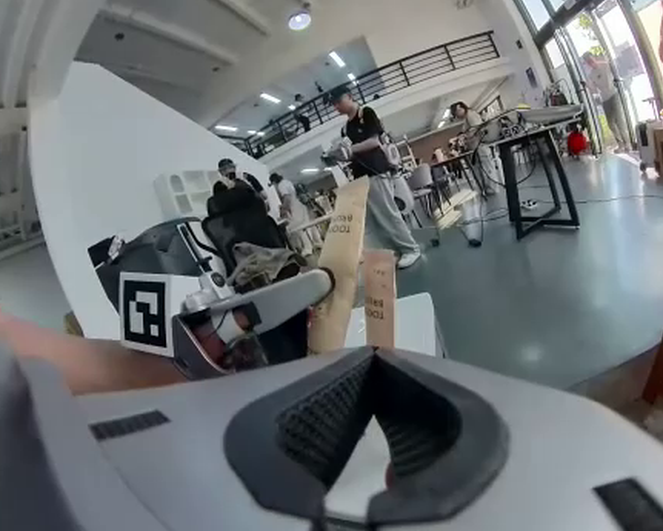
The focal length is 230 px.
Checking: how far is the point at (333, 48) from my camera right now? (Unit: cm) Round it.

467

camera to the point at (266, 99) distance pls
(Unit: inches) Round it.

248

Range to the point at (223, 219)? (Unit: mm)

1771

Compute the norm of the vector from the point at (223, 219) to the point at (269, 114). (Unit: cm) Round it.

666

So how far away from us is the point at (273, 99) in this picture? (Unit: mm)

6257

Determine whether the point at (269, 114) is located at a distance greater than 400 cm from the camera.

yes

